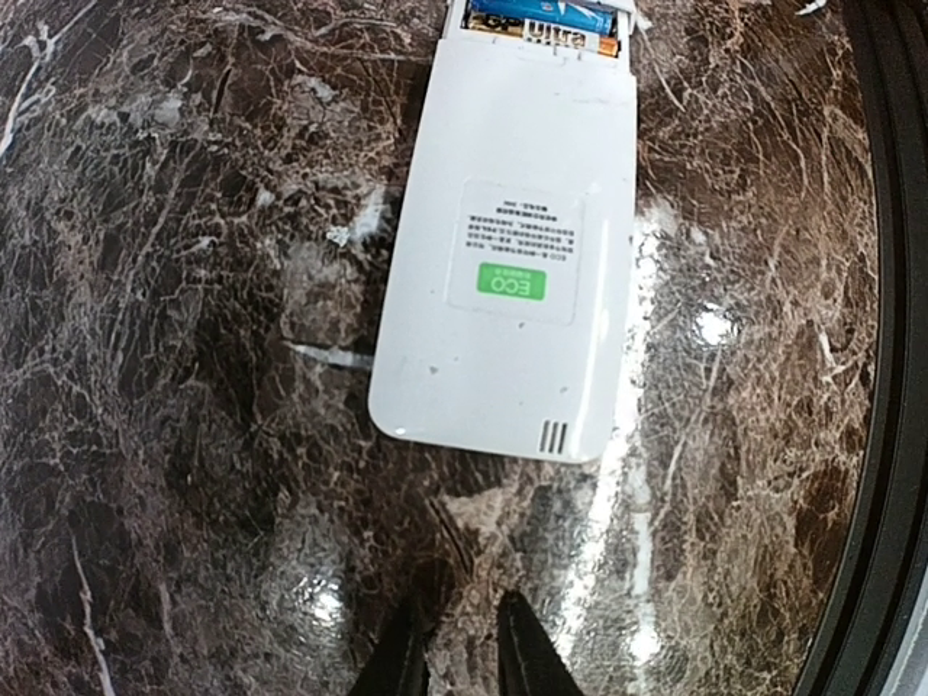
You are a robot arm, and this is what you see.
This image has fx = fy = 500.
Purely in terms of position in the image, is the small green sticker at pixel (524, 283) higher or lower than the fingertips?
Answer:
higher
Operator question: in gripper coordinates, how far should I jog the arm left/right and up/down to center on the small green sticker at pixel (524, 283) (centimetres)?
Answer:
1.3cm right, 5.7cm up
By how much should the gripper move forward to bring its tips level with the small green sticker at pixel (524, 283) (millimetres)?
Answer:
41mm
